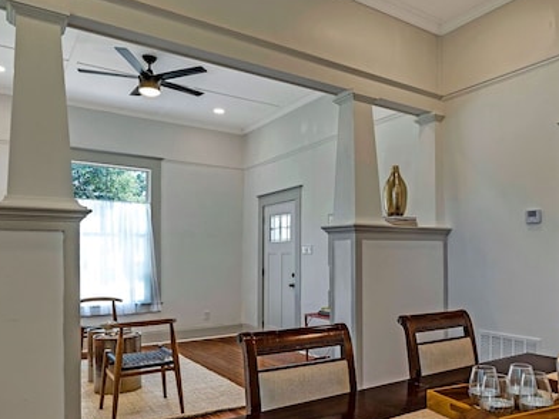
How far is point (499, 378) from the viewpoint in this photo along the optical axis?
4.24 ft

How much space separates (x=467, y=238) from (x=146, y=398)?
9.84ft

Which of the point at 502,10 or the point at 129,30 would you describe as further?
the point at 502,10

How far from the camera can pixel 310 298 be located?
5496 millimetres

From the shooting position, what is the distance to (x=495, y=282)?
3337 mm

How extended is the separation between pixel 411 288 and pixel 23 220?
261cm

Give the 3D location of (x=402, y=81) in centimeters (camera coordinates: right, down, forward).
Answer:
(100, -102, 374)

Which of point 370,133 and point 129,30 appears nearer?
point 129,30

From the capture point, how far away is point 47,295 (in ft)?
7.79

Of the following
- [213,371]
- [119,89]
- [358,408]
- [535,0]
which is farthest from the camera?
[119,89]

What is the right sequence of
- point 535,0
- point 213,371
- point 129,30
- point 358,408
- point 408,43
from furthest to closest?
1. point 213,371
2. point 408,43
3. point 535,0
4. point 129,30
5. point 358,408

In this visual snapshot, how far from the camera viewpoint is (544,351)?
9.61 ft

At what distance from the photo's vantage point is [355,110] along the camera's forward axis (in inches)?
138

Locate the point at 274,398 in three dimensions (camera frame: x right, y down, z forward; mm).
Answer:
(-15, 618, 1475)

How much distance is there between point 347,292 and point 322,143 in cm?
251

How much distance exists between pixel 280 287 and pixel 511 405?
509 centimetres

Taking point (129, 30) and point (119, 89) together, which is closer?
point (129, 30)

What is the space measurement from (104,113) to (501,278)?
5194mm

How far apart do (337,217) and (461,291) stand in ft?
3.99

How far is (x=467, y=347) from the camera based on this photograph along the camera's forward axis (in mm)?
1943

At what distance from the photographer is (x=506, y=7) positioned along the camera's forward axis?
3.43 metres

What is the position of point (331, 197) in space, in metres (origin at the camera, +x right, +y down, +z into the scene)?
(0.61, -0.13, 5.25)

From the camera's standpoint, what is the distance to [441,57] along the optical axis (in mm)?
3982
